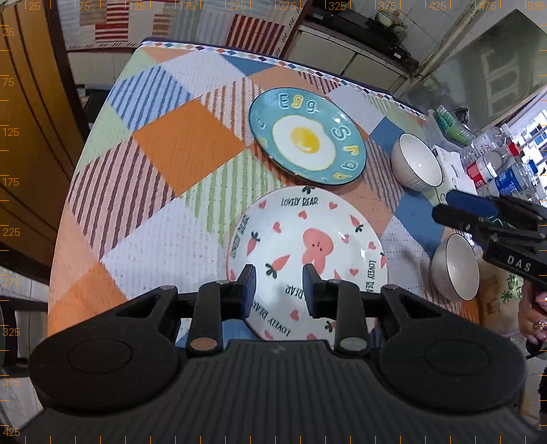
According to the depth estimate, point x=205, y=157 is 328 millimeters from the camera.
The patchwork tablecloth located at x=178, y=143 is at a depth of 322 millimeters.
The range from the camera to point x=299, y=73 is 494 millimeters.
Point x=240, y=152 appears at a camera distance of 351 millimeters.
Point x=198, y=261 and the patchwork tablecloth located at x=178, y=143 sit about 164 millimeters from each other.
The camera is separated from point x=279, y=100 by 401 millimeters.
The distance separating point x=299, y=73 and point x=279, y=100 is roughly 153 millimeters.
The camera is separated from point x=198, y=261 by 268 millimeters.
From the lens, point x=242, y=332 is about 250 millimeters away.
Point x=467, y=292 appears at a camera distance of 334 millimeters.
